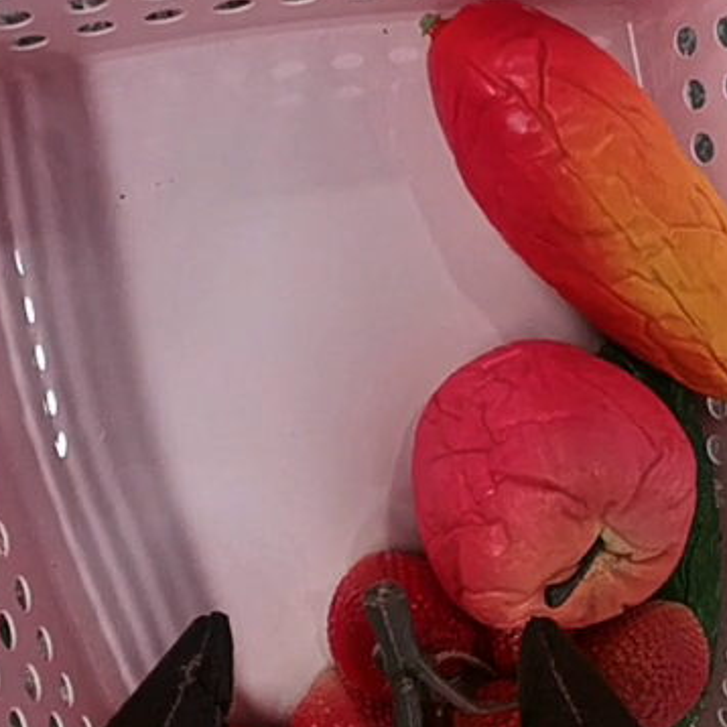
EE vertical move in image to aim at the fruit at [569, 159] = up
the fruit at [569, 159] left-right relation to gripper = right
